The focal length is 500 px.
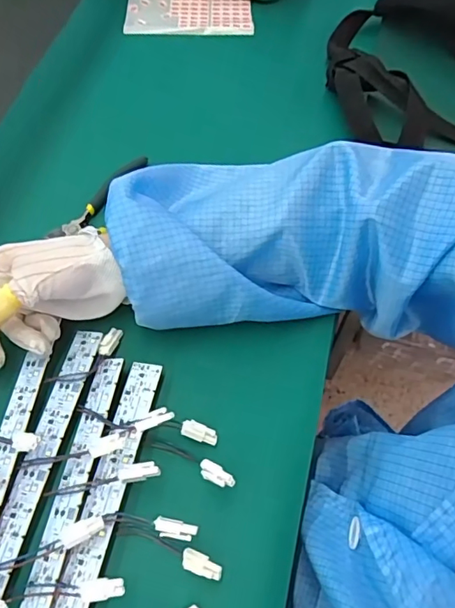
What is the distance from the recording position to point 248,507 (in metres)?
0.342

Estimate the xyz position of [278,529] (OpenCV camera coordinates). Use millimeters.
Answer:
(33, 151, 339)

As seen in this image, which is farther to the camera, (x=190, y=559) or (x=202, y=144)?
(x=202, y=144)

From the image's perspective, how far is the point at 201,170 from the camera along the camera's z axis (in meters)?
0.441

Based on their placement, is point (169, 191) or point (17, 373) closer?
point (17, 373)

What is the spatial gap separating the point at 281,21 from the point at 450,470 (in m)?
0.616

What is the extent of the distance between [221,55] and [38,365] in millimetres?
535

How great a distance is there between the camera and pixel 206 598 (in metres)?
0.309

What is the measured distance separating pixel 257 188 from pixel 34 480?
0.865 ft

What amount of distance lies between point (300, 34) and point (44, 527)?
0.660 m

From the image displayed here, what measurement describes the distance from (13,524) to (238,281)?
0.726ft

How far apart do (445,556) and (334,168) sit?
0.859ft

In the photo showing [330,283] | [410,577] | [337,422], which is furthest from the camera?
[337,422]

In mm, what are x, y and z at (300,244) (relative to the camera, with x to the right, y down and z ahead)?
(53, -44, 378)

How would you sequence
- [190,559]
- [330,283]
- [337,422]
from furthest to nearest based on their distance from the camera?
[337,422]
[330,283]
[190,559]

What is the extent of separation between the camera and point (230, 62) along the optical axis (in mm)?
724

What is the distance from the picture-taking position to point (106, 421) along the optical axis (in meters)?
0.345

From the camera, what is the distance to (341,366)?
1.234 m

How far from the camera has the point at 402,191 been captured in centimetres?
34.9

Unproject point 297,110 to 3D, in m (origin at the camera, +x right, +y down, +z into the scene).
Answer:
(0.104, -0.296, 0.785)

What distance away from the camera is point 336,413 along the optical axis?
65.4 centimetres

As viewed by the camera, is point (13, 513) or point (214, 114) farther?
point (214, 114)

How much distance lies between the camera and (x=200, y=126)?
2.751 ft
